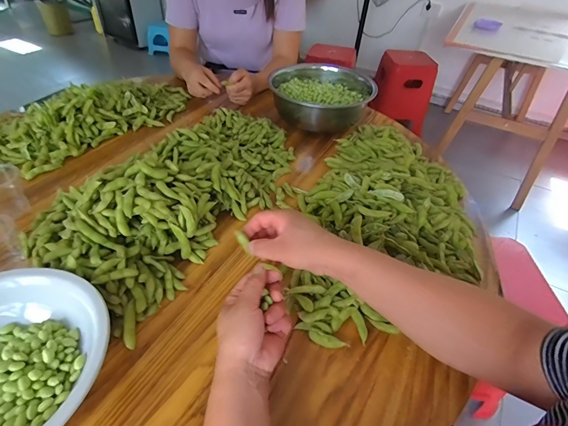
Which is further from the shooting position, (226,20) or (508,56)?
(508,56)

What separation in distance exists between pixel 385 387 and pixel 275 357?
0.144 m

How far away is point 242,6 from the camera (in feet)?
3.172

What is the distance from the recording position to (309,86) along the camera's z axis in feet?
2.804

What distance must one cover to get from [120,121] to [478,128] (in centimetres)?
213.1

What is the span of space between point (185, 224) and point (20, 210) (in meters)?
0.310

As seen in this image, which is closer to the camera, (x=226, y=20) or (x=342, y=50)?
(x=226, y=20)

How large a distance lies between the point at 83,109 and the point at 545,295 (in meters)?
1.228

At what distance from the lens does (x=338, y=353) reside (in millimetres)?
421

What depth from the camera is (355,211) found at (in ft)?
1.780

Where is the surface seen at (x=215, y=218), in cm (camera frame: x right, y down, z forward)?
(-11.8, 1.0, 57.0)

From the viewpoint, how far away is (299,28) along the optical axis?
103.1 centimetres

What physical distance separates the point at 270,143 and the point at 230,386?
0.550m

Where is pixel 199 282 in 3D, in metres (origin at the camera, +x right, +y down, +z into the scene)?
(-0.123, 0.101, 0.481)

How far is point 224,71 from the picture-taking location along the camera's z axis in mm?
1154

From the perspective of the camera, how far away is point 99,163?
708 millimetres

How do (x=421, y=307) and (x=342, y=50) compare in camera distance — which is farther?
(x=342, y=50)

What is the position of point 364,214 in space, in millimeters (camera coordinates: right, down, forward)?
(132, 3, 542)

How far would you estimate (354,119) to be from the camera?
82.9cm

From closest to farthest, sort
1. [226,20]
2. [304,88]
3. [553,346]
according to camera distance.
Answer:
[553,346], [304,88], [226,20]

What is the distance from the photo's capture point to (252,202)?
0.599 m

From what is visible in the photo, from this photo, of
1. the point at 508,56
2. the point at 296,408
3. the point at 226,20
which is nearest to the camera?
the point at 296,408

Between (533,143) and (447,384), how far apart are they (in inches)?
95.98
